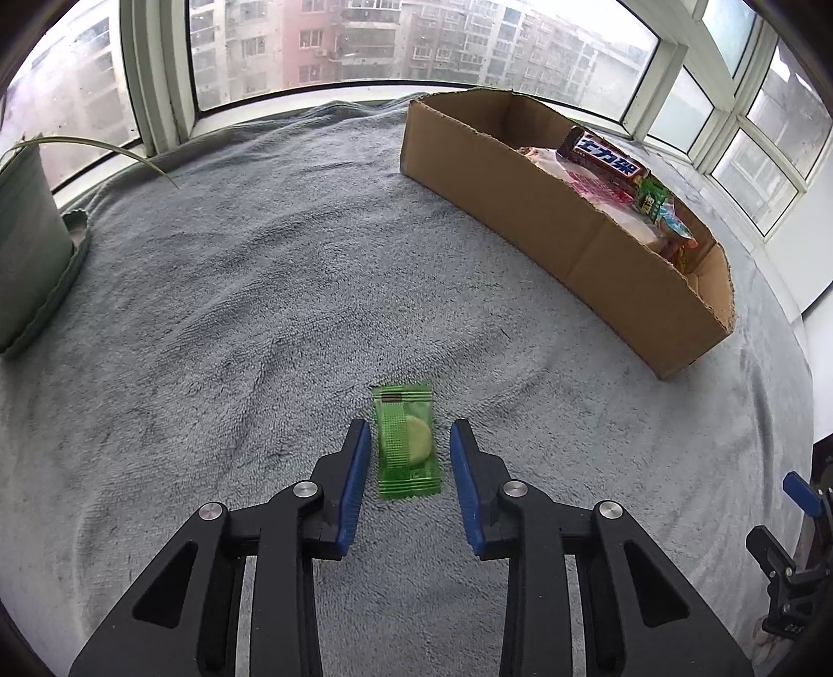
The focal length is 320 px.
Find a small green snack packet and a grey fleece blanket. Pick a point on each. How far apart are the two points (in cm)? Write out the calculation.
Small green snack packet: pixel (409, 466), depth ≈ 12.0 cm
Grey fleece blanket: pixel (235, 313), depth ≈ 14.4 cm
Gap in the image plane ≈ 10.8 cm
Depth gap = 14.4 - 12.0 = 2.4 cm
Total distance = sqrt(gap in the image plane^2 + depth gap^2) = sqrt(10.8^2 + 2.4^2) = 11.1 cm
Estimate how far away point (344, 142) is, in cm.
24.2
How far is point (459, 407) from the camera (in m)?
0.137
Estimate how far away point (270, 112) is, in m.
0.245
